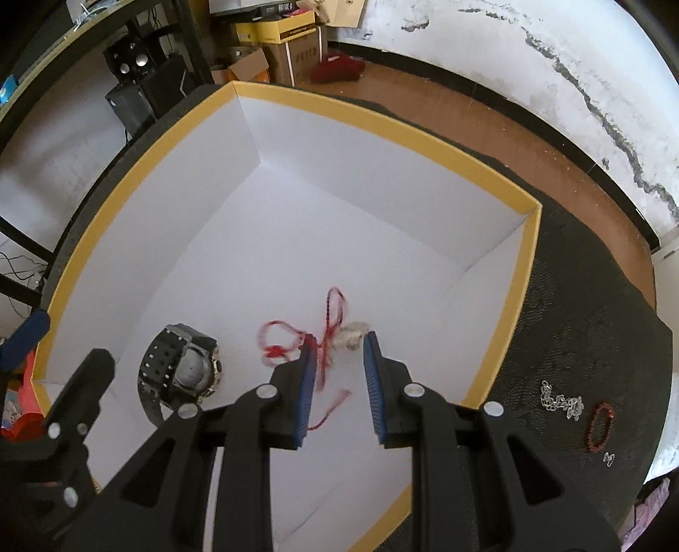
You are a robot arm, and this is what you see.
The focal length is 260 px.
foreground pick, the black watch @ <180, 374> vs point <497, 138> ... black watch @ <180, 374>
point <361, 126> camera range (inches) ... 6
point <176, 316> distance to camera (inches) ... 8
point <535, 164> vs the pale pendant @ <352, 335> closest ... pale pendant @ <352, 335>
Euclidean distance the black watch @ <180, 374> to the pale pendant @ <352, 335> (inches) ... 5
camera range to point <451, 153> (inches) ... 5
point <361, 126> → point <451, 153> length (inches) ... 2
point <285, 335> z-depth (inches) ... 8
